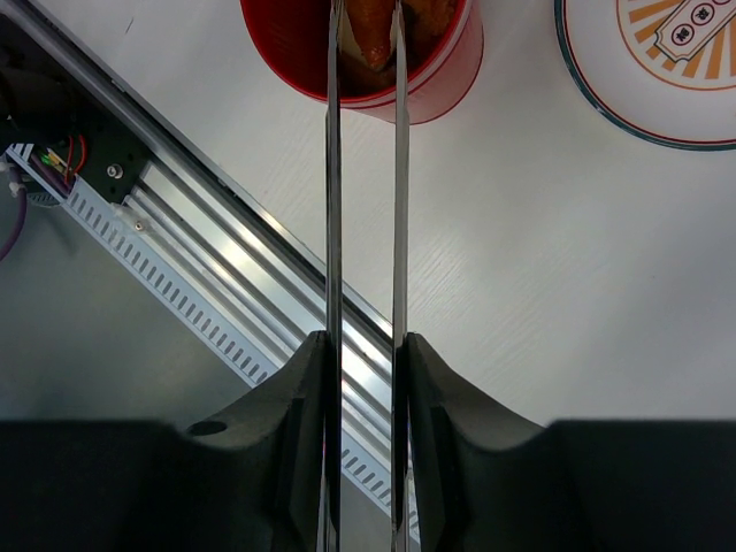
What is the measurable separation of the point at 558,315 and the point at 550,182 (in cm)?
10.4

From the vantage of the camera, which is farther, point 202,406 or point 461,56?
point 202,406

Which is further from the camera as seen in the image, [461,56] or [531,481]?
[461,56]

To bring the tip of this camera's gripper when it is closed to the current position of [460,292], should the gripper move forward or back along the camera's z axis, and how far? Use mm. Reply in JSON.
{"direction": "forward", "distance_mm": 223}

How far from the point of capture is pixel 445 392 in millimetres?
91

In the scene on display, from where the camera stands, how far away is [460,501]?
6.1 centimetres

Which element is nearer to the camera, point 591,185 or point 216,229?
point 591,185

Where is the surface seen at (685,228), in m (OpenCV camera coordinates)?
(0.222, -0.037, 0.315)

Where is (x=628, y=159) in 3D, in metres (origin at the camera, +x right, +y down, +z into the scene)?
(0.180, -0.086, 0.314)

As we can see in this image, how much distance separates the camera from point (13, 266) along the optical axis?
19.73 inches

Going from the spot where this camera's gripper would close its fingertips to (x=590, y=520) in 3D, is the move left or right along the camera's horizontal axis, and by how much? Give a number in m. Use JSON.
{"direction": "right", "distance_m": 0.017}

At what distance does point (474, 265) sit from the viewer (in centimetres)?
36.3

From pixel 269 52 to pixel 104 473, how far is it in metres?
0.23

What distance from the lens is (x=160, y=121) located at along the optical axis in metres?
0.41

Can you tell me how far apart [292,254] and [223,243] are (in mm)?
70

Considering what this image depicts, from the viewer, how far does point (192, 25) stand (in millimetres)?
373

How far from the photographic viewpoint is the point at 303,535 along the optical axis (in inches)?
3.41

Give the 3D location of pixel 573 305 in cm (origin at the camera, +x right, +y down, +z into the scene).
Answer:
(15.7, 1.9, 35.1)

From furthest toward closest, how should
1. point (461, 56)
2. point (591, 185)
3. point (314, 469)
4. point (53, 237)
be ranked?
point (53, 237) → point (591, 185) → point (461, 56) → point (314, 469)

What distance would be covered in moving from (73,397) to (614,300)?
1.925 feet

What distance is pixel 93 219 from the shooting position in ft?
1.48

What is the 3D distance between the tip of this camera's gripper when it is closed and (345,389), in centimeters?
29.1

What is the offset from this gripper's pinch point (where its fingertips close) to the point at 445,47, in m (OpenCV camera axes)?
(0.033, -0.119, 0.042)

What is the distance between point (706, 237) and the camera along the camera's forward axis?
31.3 centimetres

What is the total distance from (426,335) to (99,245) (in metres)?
0.35

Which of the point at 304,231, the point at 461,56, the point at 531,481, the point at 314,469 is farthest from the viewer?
the point at 304,231

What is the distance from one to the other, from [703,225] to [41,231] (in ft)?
2.00
